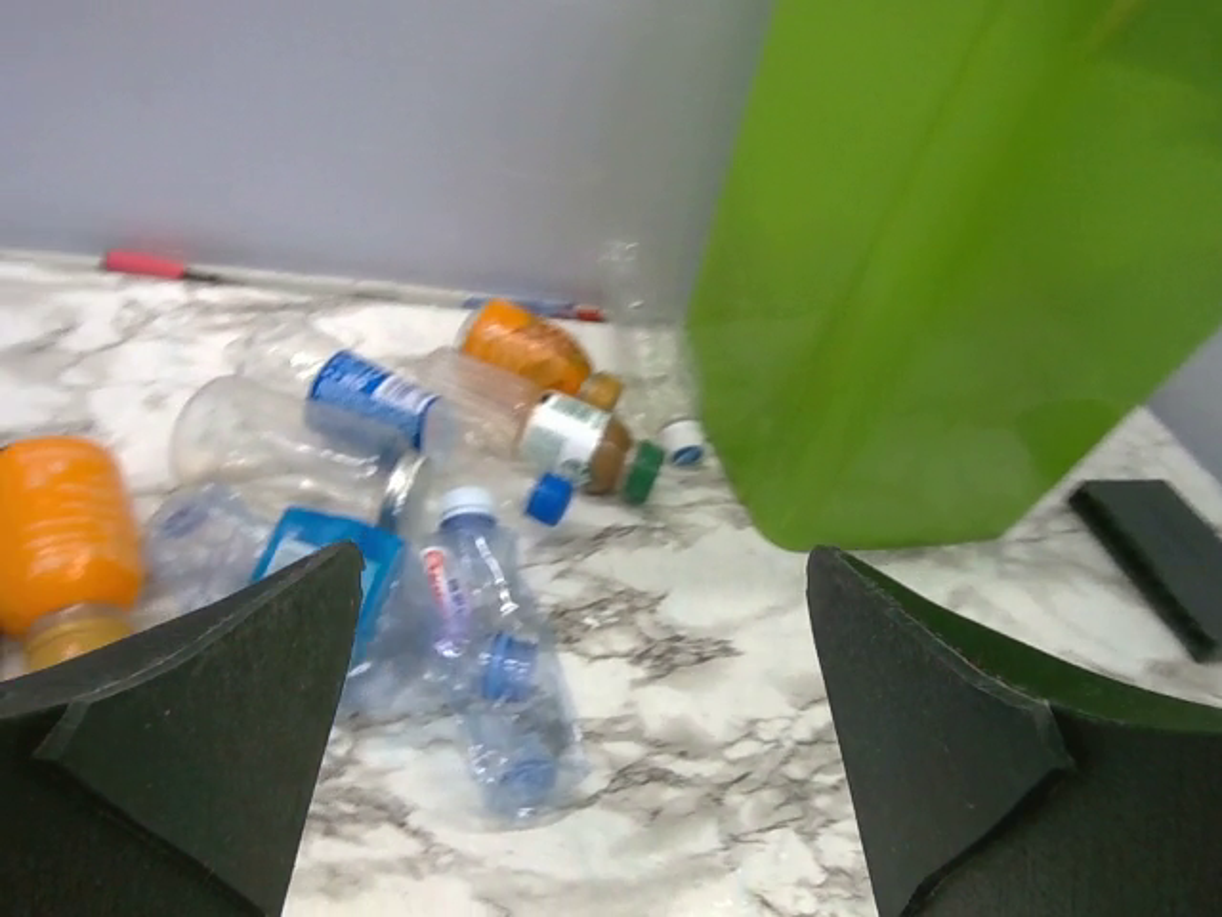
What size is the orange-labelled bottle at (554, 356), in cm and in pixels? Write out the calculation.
True size ≈ 11.6 cm
Opposite edges: (470, 319), (622, 387)
Size in pixels = √((622 - 470)² + (387 - 319)²) = 167 px
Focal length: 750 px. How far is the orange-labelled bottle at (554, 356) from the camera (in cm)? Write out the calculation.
Distance from the camera = focal length × true size / size in pixels = 750 × 11.6 / 167 = 52.1 cm
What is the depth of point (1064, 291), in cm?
37.9
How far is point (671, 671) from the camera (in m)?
0.428
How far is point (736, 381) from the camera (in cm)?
53.3
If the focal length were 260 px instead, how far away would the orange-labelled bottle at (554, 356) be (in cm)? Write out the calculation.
Distance from the camera = focal length × true size / size in pixels = 260 × 11.6 / 167 = 18.1 cm
